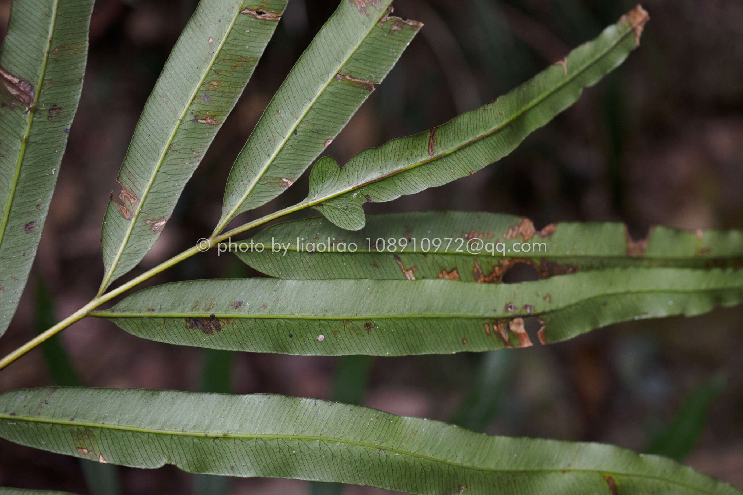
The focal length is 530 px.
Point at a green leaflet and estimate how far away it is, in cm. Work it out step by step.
Location: (469, 133)
Endpoints: (320, 211), (647, 18)
Apparent size = √((647 - 320)² + (211 - 18)²) = 380 px
Physical size ≈ 12.5 cm
Depth = focal length · physical size / apparent size = 530 · 12.5 / 380 = 17.4 cm
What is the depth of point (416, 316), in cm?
17.6
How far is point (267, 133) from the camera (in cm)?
17.5
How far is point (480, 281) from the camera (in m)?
0.189
